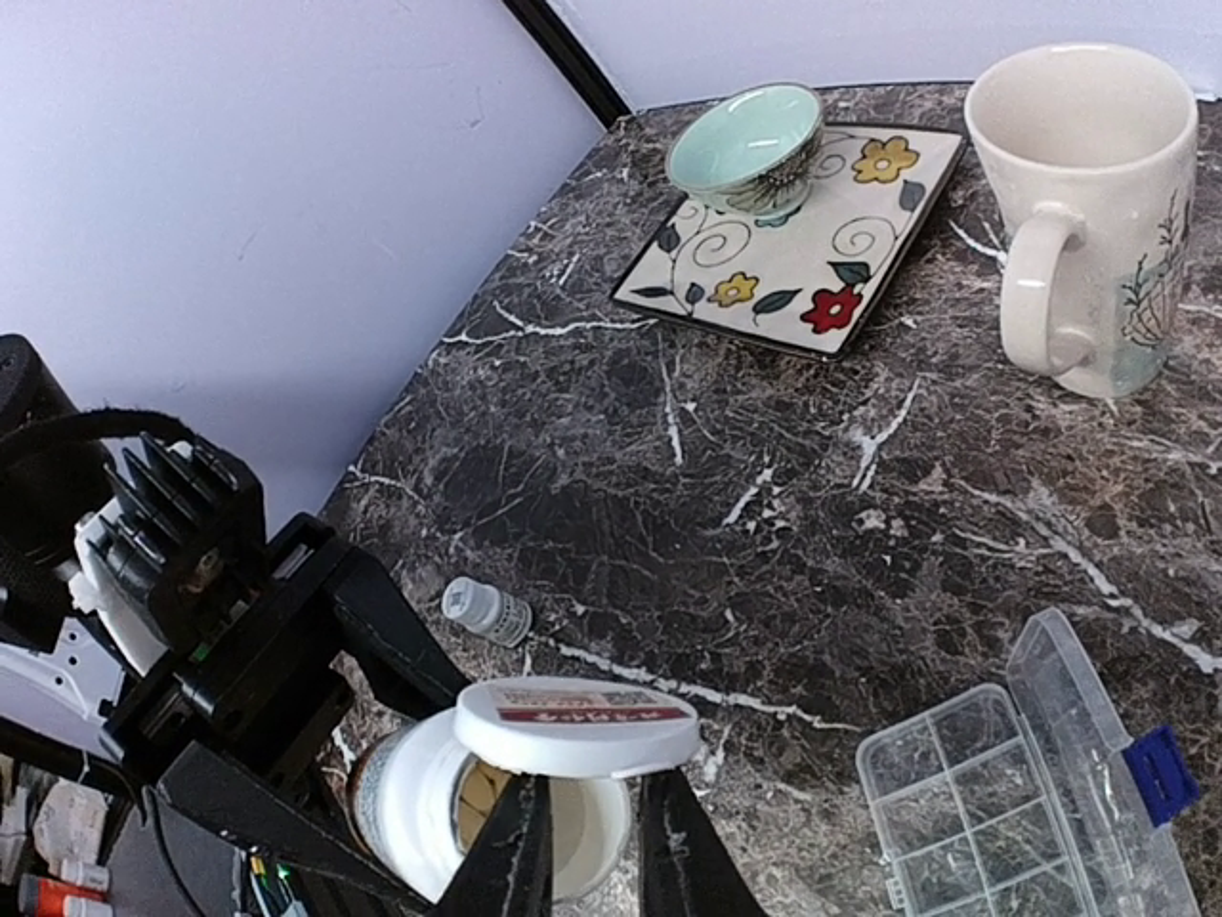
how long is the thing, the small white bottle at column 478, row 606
54mm.

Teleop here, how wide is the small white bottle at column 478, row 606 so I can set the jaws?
27mm.

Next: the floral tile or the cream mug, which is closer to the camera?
The cream mug.

